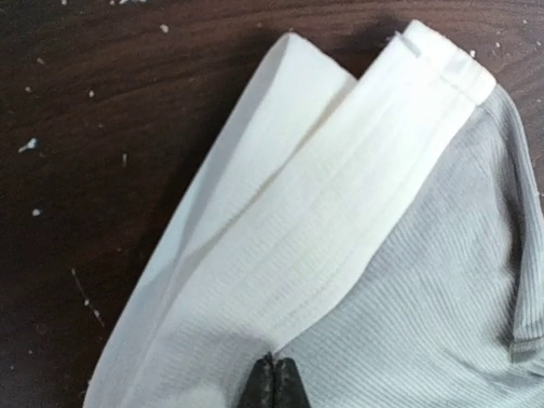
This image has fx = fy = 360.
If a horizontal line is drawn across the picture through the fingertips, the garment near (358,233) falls above it.
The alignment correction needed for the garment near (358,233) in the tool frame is 24mm to the right and 33mm up.
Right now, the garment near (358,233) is 47mm from the gripper tips.
